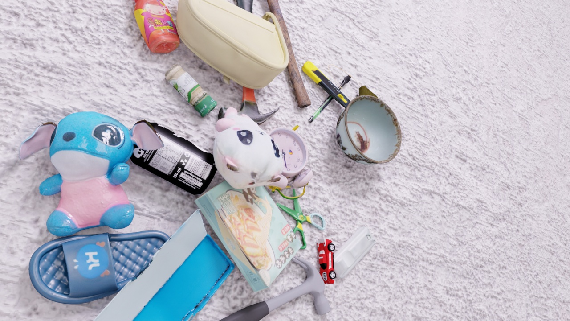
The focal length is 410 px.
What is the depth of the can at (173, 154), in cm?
71.9
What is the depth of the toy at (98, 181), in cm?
63.5
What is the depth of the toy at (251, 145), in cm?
73.6
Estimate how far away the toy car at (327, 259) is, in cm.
83.6
